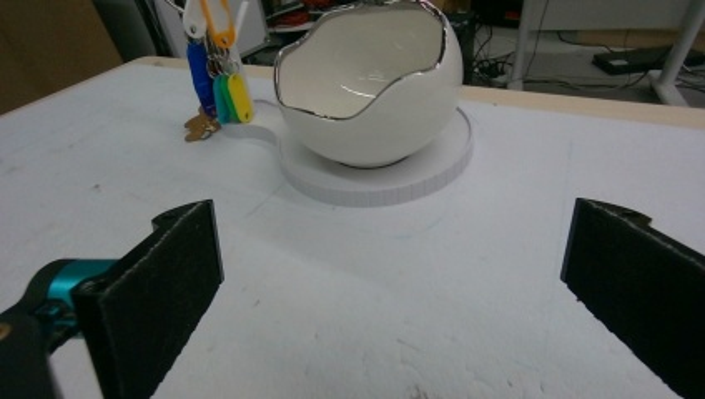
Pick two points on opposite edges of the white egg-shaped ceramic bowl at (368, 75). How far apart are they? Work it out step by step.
True size ≈ 12.0 cm
Opposite edges: (284, 113), (459, 55)
Size in pixels = √((459 − 284)² + (113 − 55)²) = 184 px
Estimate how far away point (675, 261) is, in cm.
6.5
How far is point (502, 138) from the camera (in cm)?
30.9
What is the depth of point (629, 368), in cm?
16.0
